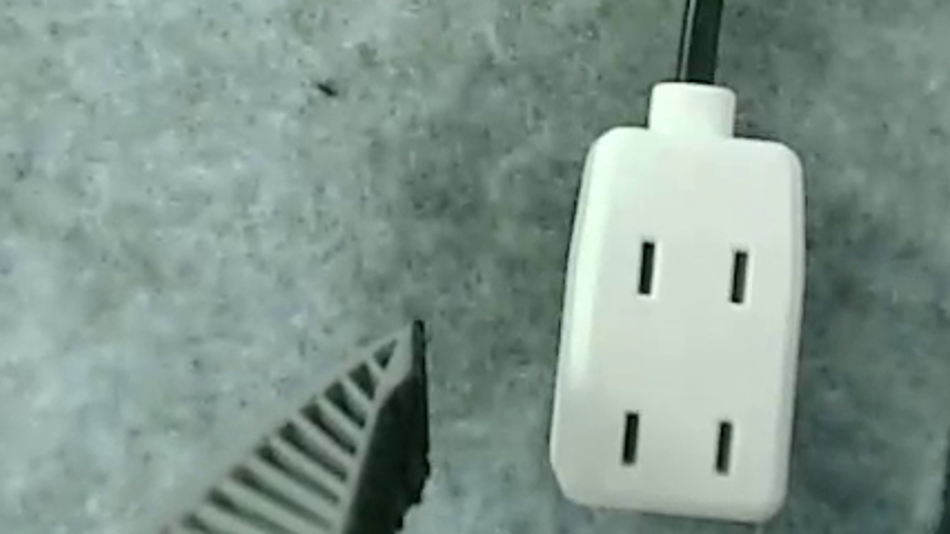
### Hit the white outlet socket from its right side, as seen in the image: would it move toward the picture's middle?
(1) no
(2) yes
(2) yes

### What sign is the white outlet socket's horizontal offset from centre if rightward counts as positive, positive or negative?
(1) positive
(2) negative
(1) positive

